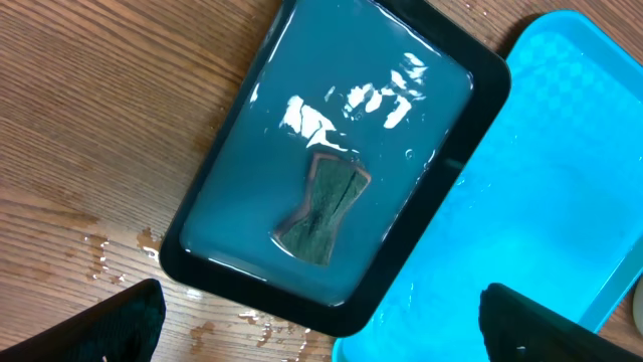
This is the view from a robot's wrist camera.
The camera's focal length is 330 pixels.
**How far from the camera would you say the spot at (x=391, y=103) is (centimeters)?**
It's 27.8 centimeters away.

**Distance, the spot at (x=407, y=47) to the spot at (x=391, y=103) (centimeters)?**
Just about 4.6 centimeters.

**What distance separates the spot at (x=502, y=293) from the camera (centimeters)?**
About 8.6 centimeters from the camera.

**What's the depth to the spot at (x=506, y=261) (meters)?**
That's 0.350 meters.

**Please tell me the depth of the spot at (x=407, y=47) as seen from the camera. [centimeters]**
26.7 centimeters or so.

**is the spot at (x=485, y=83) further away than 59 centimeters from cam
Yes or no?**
No

